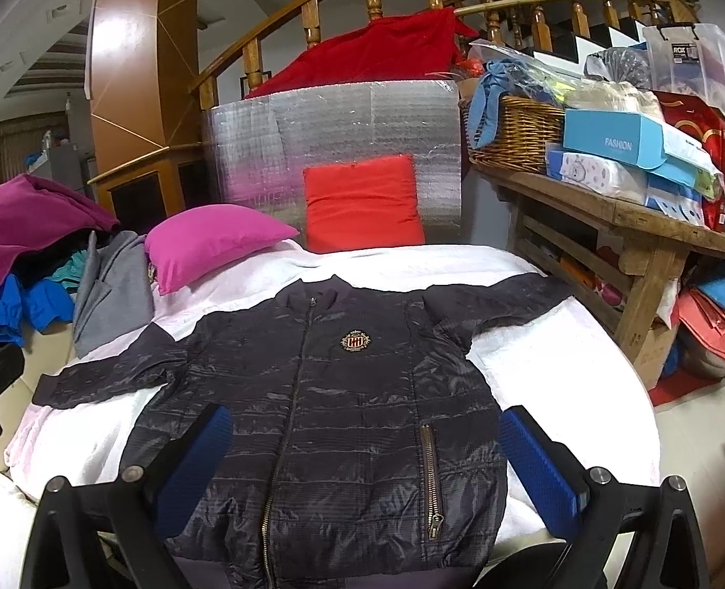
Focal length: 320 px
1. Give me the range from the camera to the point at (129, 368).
about 18.6 in
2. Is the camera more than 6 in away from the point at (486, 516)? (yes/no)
yes
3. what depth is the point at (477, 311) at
about 19.2 in
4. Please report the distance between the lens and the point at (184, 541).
about 9.4 in
